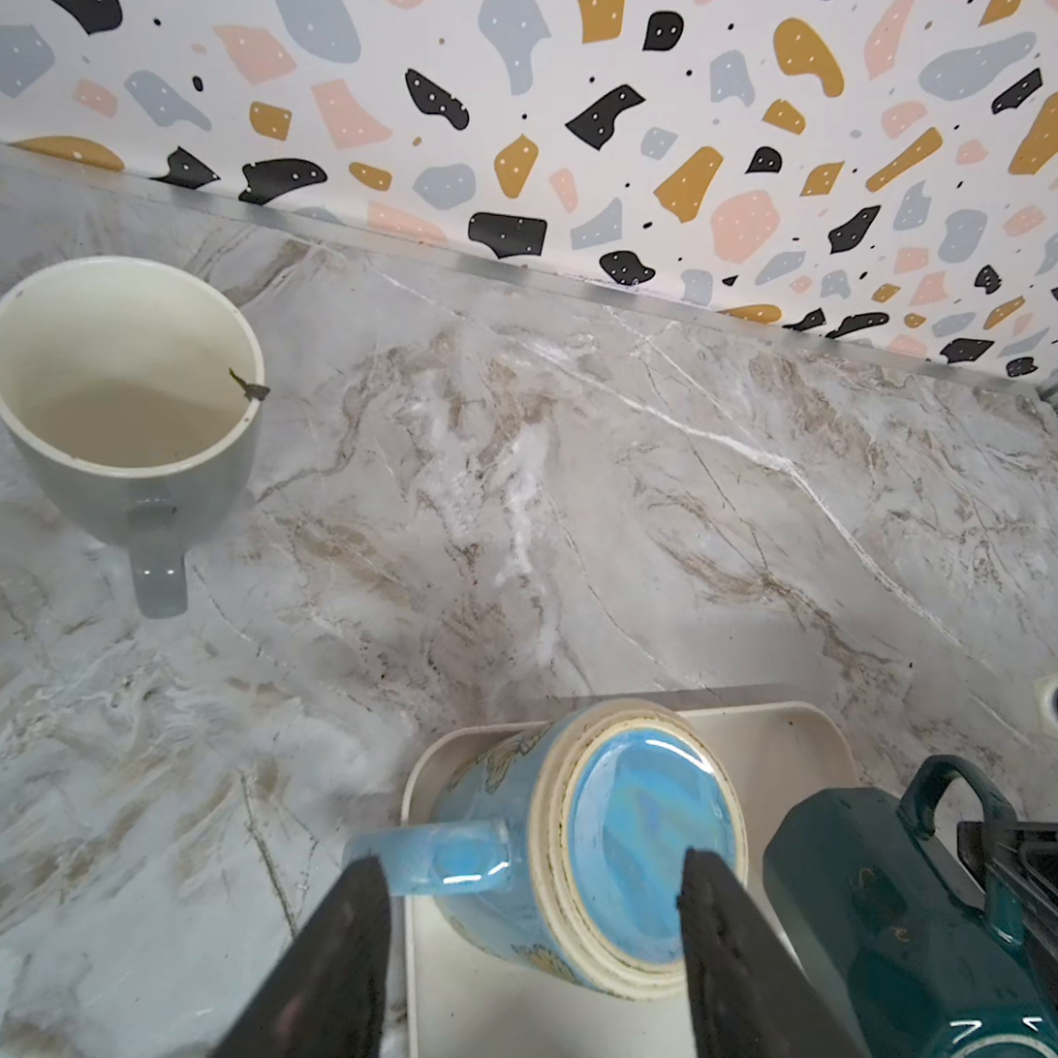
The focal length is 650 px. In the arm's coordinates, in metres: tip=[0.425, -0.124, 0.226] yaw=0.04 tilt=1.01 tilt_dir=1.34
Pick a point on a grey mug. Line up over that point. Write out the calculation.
Grey mug: pixel (122, 367)
Going straight down, the gripper lands at: (329, 904)
Gap right in the image ~ -0.112 m
Gap up in the image ~ 0.175 m
Image right, in the arm's axes = (cos(yaw), sin(yaw)) = (cos(0.04), sin(0.04)) = (0.999, 0.040)
Image up, in the arm's axes = (-sin(yaw), cos(yaw)) = (-0.040, 0.999)
Move = gap right * image right + gap up * image up = -0.112 * (0.999, 0.040) + 0.175 * (-0.040, 0.999) = (-0.119, 0.170) m
New position = tip + move = (0.425, -0.124) + (-0.119, 0.170) = (0.306, 0.046) m
Length of the move = sqrt((-0.119)**2 + 0.170**2) = 0.208 m
Already lined up (within 0.02 m)? 0.208 >= 0.02, so no
